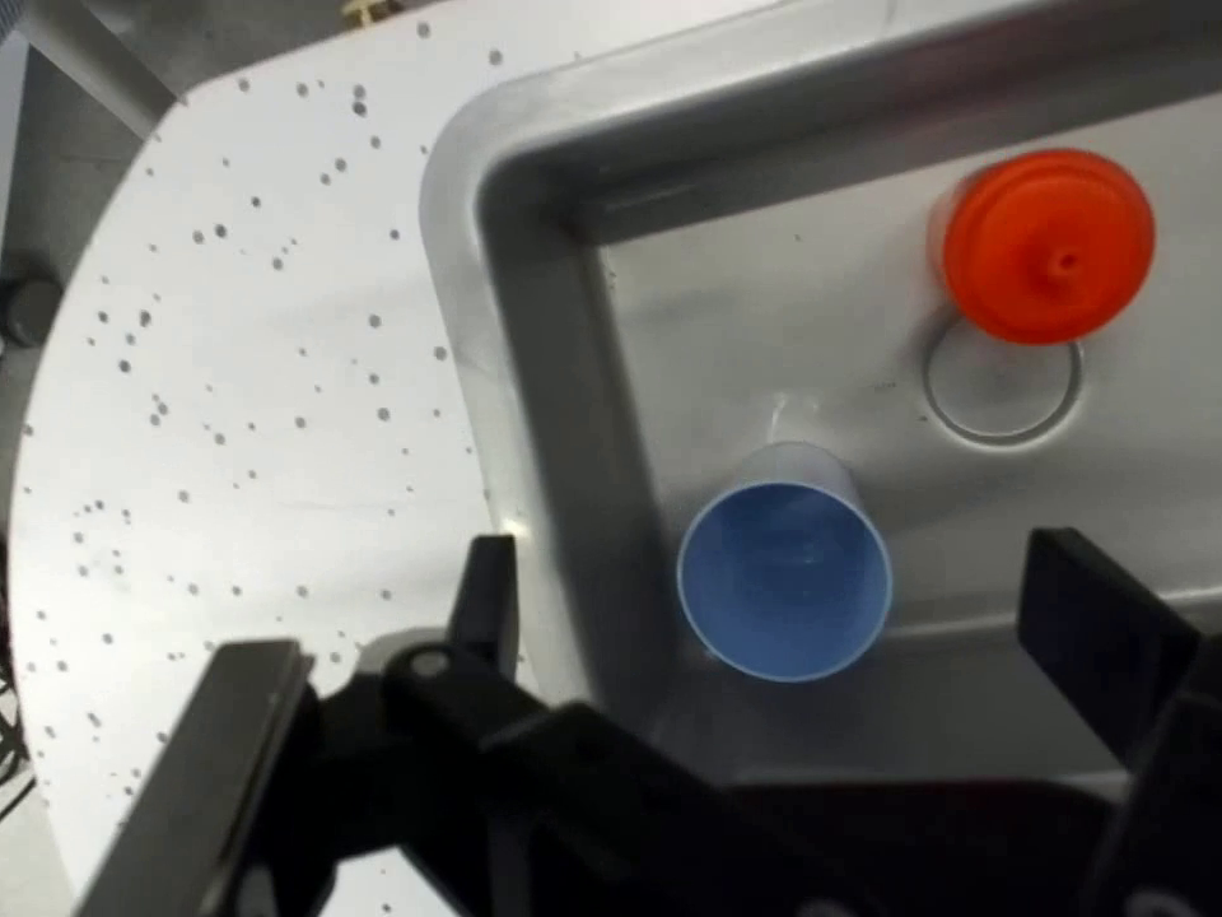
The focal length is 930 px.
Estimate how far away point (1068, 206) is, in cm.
16.0
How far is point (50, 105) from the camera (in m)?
0.889
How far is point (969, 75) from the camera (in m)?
0.221
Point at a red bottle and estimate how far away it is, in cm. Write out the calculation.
Position in the image: (1046, 248)
Edge pixels: (1045, 149), (1045, 345)
Span in the image = 345 - 149 = 196 px
Physical span ≈ 3.4 cm
Distance = focal length · physical span / span in the image = 930 · 3.4 / 196 = 16.1 cm
